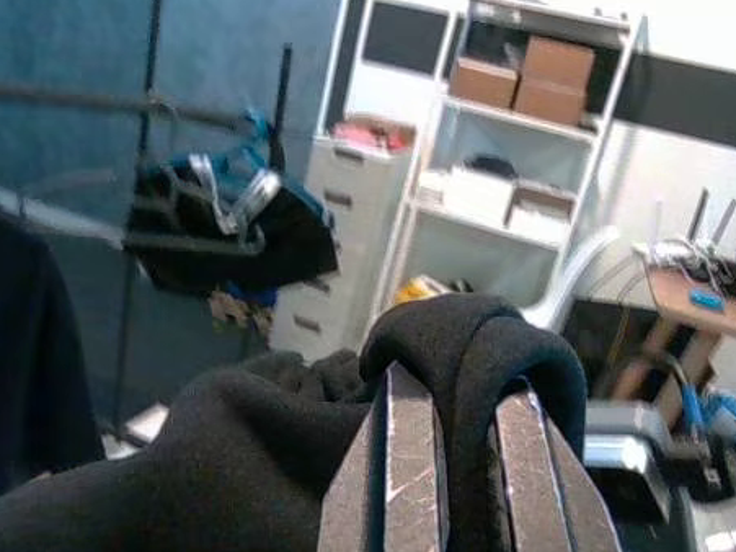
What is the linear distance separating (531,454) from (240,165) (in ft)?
3.384

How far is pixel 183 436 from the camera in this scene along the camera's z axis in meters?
0.120

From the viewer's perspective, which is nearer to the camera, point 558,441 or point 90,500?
point 558,441

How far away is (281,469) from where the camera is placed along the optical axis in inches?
4.68

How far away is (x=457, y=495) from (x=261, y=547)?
1.78 inches

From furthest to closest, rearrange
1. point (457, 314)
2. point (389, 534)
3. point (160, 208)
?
point (160, 208)
point (457, 314)
point (389, 534)

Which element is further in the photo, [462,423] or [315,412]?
[315,412]

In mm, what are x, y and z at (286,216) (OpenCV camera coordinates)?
(-123, -91, 1007)

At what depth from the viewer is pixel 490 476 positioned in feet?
0.260

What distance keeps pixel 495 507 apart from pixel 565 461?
11mm

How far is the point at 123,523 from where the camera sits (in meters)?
0.113

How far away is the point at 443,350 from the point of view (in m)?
0.093

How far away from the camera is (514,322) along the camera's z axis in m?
0.101

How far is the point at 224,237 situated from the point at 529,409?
94.8cm

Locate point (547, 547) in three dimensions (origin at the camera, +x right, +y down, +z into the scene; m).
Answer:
(0.019, 0.028, 0.067)

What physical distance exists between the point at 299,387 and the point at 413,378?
0.050 meters

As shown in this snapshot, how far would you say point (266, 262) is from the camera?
1.003 meters

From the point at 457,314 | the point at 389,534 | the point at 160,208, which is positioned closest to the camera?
the point at 389,534

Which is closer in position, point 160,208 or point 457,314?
point 457,314

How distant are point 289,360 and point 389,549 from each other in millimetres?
87

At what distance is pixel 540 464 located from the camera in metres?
0.077

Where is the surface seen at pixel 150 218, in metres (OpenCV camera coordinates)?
(-0.313, -0.084, 0.967)

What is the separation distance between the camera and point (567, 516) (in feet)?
0.236
